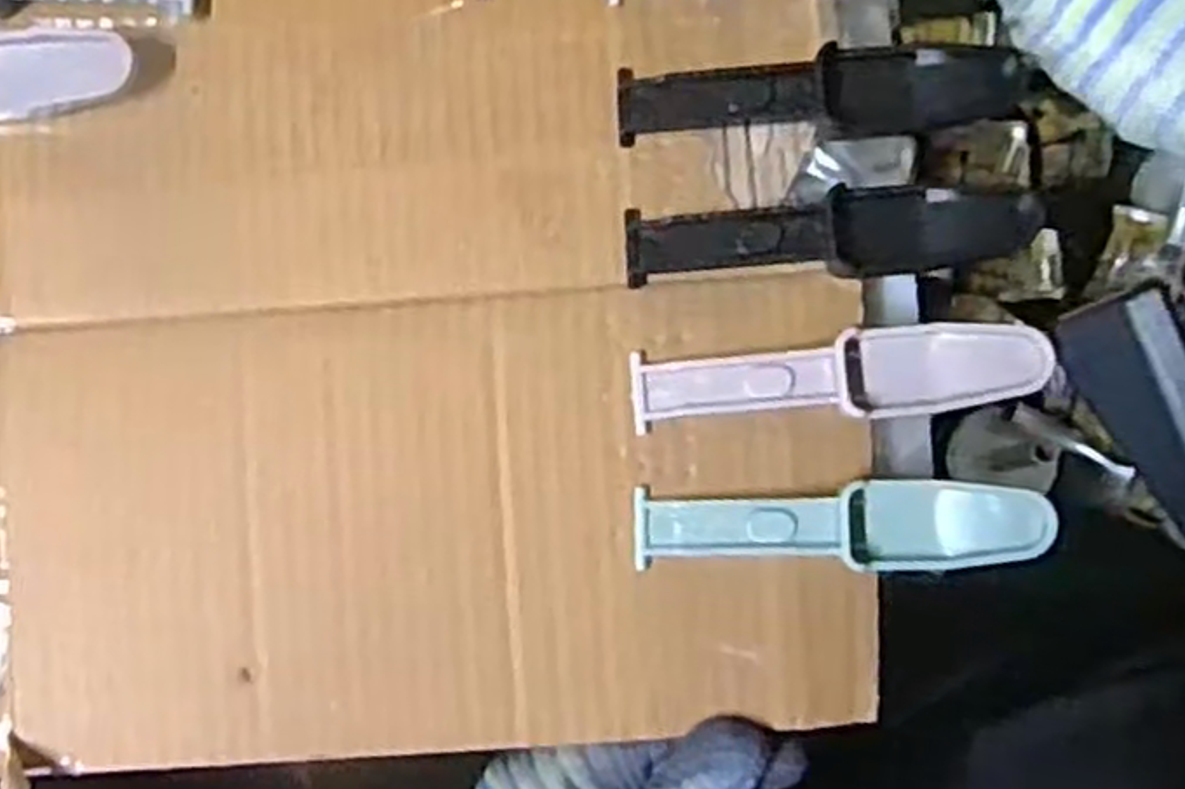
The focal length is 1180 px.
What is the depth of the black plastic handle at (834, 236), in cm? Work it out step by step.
Edge pixels: (624, 238), (1044, 225)
Actual size ≈ 10.9 cm
Size in pixels = sqrt((1044 - 624)^2 + (238 - 225)^2) = 420 px
Distance = focal length * actual size / size in pixels = 1180 * 10.9 / 420 = 30.6 cm
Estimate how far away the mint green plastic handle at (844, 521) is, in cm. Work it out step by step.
Edge pixels: (635, 526), (1059, 526)
Actual size ≈ 10.9 cm
Size in pixels = 1059 - 635 = 424 px
Distance = focal length * actual size / size in pixels = 1180 * 10.9 / 424 = 30.3 cm
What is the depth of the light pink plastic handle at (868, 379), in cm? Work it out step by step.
Edge pixels: (630, 389), (1057, 360)
Actual size ≈ 11.0 cm
Size in pixels = sqrt((1057 - 630)^2 + (389 - 360)^2) = 428 px
Distance = focal length * actual size / size in pixels = 1180 * 11.0 / 428 = 30.3 cm
